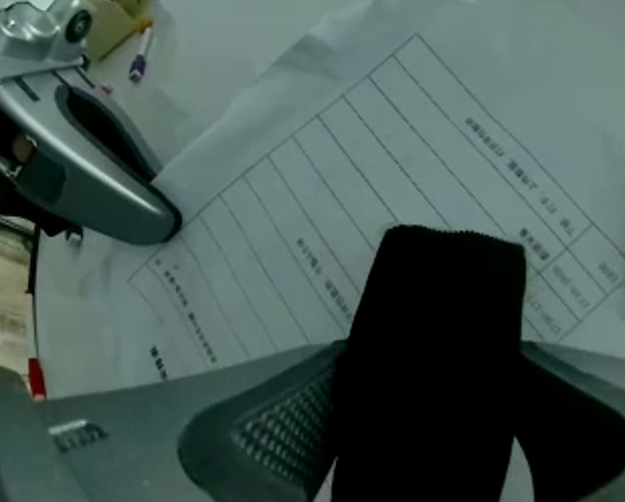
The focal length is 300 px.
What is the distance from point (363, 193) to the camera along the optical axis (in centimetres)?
13.4

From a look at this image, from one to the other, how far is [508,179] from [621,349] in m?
0.085

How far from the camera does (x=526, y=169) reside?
104mm

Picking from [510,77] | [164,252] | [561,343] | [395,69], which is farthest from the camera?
[164,252]

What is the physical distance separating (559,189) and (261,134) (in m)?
0.152

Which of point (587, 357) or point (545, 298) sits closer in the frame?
point (587, 357)

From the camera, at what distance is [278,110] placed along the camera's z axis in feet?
0.534

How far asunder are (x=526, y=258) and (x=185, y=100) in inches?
10.71

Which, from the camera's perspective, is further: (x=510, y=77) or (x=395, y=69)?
(x=395, y=69)

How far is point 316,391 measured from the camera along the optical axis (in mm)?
93

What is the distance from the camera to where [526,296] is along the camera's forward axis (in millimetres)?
99

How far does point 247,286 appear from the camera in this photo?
0.151m

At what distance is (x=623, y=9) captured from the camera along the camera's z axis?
0.090m

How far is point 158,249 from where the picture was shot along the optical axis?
0.175 m

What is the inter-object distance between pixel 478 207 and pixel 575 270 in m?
0.048

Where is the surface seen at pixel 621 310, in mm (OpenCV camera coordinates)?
(114, 31, 80)

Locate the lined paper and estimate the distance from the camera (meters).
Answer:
(354, 175), 0.138 meters

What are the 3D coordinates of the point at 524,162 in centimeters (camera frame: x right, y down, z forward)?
(8.9, -3.6, 10.5)

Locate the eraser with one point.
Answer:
(425,389)
